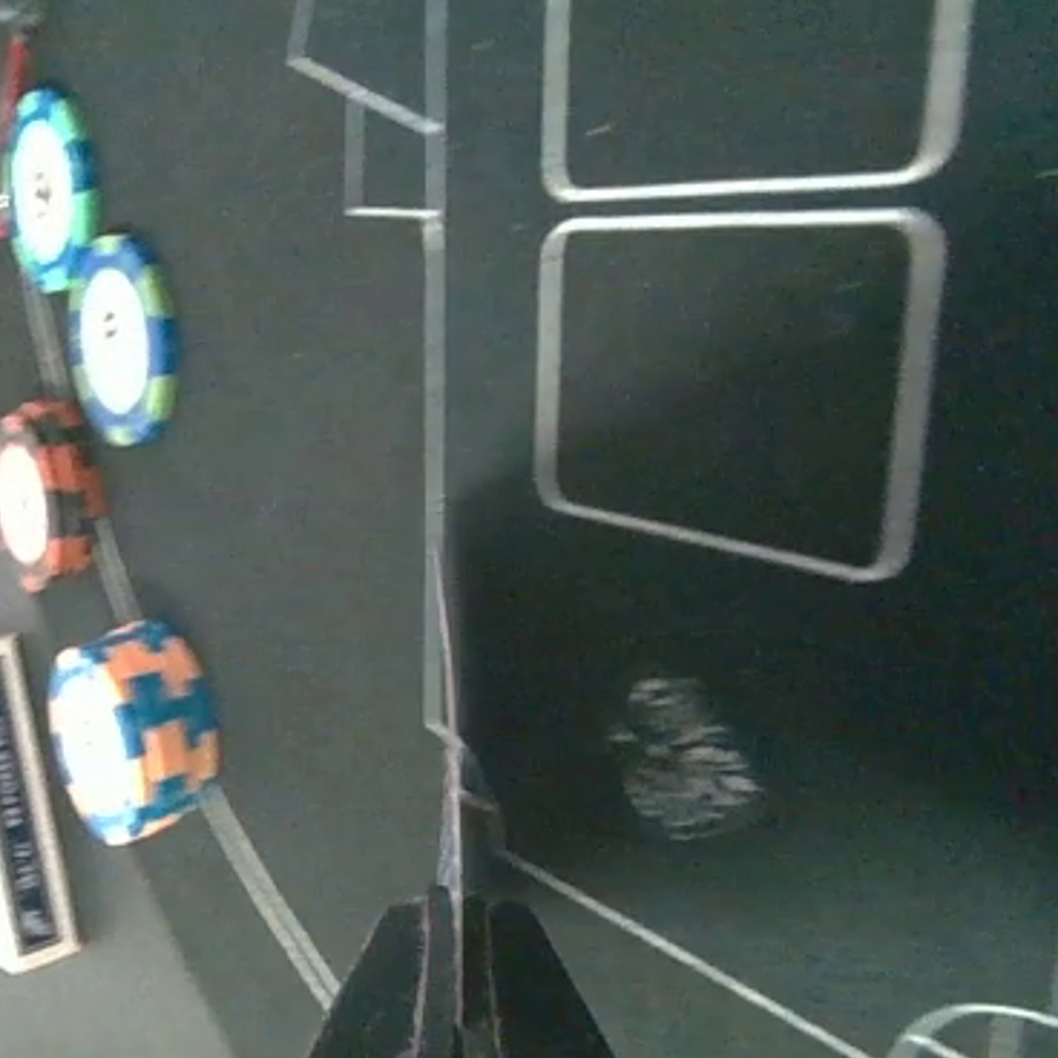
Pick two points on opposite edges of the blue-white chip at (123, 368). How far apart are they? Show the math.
Real size ≈ 3.9 cm
Endpoints: (123, 237), (123, 444)
Apparent size = 444 - 237 = 207 px
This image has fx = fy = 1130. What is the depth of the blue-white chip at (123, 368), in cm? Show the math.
Distance = focal length * real size / apparent size = 1130 * 3.9 / 207 = 21.3 cm
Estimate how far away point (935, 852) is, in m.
0.10
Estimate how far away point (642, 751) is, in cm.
13.0
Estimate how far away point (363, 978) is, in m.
0.07
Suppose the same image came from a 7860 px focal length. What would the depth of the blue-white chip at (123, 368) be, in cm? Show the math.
Distance = focal length * real size / apparent size = 7860 * 3.9 / 207 = 148.1 cm
